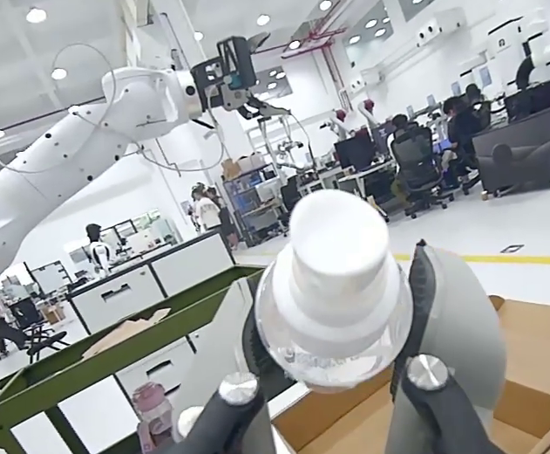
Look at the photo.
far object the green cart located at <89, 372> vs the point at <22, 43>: The point at <22, 43>.
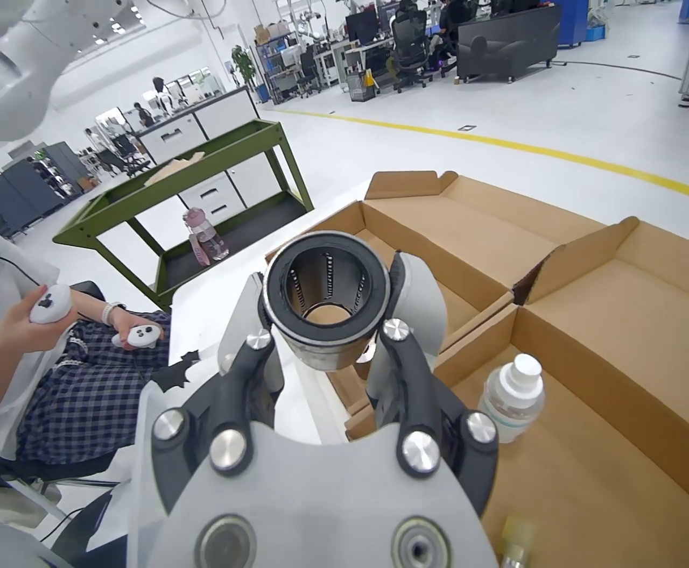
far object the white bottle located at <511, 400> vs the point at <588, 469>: The point at <588, 469>.
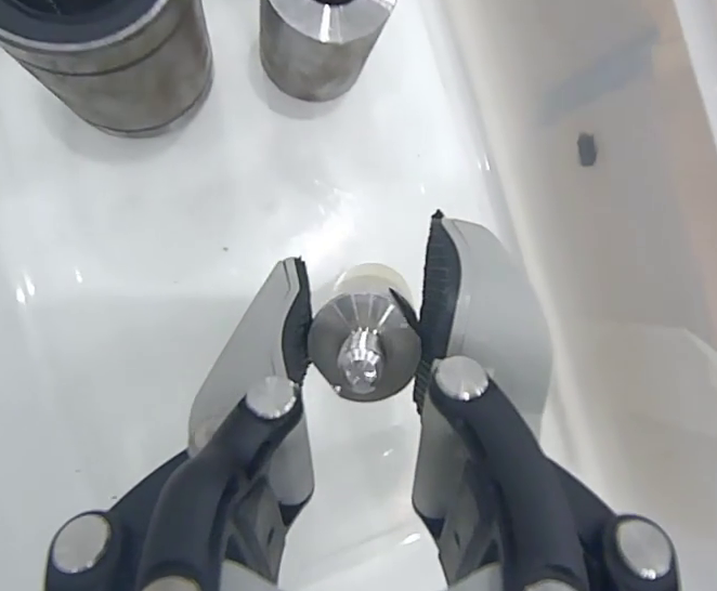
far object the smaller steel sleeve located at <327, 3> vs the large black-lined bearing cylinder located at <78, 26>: The smaller steel sleeve.
